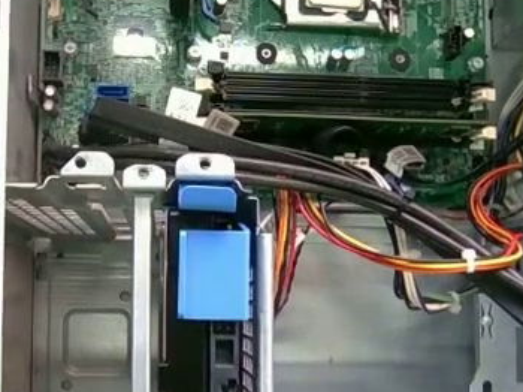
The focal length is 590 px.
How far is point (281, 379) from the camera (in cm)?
32.7
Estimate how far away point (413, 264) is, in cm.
23.9
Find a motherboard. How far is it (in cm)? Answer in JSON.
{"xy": [322, 24], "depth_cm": 31.7}
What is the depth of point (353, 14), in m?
0.318
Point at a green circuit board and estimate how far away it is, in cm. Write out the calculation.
Pixel: (112, 33)
Edges: (44, 24), (484, 24)
Size in the image = 484 - 44 = 440 px
Physical size ~ 24.3 cm
Depth = focal length * physical size / size in the image = 590 * 24.3 / 440 = 32.6 cm
